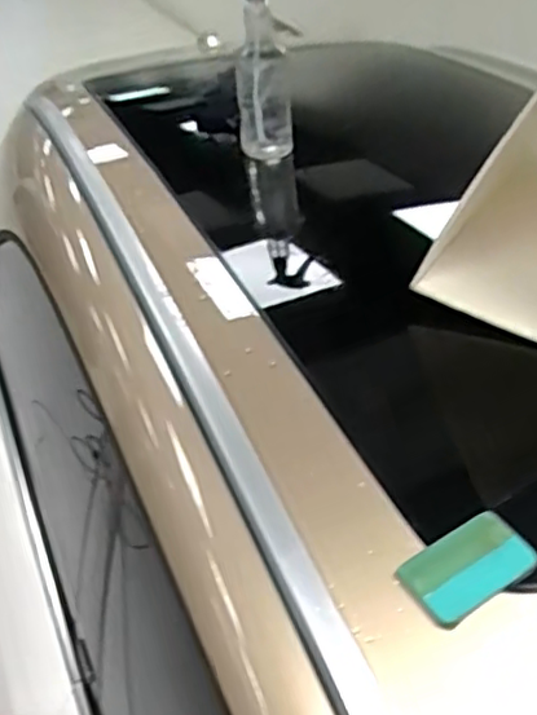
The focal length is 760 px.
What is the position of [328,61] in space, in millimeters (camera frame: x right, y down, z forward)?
(135, -619, 1737)

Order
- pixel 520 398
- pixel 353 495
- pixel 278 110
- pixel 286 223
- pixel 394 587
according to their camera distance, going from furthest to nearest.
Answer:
1. pixel 286 223
2. pixel 278 110
3. pixel 520 398
4. pixel 353 495
5. pixel 394 587

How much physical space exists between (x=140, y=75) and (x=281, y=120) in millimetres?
773

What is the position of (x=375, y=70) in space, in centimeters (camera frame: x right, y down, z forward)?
(24.7, -62.7, 180.0)

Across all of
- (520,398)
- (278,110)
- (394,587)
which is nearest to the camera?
(394,587)

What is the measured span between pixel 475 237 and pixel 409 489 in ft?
1.370

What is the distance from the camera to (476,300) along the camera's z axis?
1049 millimetres

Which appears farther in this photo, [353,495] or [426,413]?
[426,413]

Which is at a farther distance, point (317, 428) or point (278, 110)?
point (278, 110)

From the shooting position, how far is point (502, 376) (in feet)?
2.986

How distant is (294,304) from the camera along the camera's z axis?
2173 millimetres

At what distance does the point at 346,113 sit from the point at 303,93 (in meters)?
0.159

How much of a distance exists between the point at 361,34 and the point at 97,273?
1318 millimetres

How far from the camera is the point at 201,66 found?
193.5 centimetres

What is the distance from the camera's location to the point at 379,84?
73.24 inches

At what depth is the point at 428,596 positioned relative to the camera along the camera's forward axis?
0.654m

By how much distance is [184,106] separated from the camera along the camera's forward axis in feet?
6.850

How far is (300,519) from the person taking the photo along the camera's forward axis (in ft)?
2.532

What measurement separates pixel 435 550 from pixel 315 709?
80.5 cm

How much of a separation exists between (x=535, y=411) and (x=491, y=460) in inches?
3.41

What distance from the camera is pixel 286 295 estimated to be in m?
2.172

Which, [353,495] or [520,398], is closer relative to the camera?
[353,495]

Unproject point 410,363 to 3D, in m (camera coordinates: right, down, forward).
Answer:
(0.185, 0.011, 0.980)
